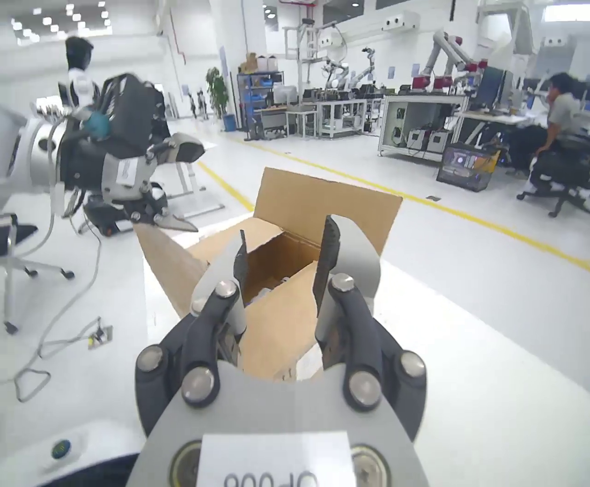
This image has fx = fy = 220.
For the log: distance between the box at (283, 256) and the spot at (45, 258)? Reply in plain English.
A string stretched from the box at (283, 256) to the spot at (45, 258) would measure 2.40 metres.
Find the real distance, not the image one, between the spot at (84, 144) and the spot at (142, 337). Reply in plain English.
The Euclidean distance from the spot at (84, 144) to the spot at (142, 337) measures 1.20 metres.
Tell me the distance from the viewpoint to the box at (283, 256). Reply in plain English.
The depth of the box at (283, 256) is 0.48 metres.
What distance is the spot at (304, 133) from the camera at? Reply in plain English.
From the viewpoint of this photo, the spot at (304, 133) is 4.86 metres away.
